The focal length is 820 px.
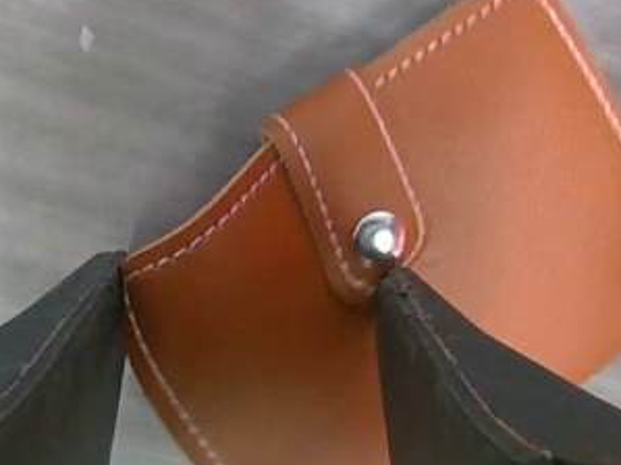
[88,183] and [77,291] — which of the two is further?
[88,183]

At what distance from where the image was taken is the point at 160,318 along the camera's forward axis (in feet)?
0.463

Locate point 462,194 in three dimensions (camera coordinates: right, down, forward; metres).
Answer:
(0.027, -0.007, 0.147)

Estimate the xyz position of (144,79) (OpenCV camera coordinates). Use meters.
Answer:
(-0.032, -0.029, 0.151)

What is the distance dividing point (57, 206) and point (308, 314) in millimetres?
52

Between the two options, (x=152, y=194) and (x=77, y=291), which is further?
(x=152, y=194)

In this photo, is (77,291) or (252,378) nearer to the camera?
(77,291)

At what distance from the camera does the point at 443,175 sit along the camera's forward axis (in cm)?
14.6

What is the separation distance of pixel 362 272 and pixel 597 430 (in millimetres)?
70

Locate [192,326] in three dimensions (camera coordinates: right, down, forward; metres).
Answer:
(-0.021, 0.016, 0.142)

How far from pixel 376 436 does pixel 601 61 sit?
8.9cm

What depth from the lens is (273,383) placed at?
0.481 ft

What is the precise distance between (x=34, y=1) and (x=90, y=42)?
0.013m

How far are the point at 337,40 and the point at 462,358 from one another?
0.258 feet

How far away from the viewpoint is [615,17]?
16.9cm

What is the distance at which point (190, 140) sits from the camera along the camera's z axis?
6.10 inches

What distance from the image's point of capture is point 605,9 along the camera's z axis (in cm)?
16.8

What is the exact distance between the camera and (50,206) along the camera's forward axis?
15.2 centimetres

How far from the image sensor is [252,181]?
140mm

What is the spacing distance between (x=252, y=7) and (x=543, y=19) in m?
0.053

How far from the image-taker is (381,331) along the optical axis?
0.449ft
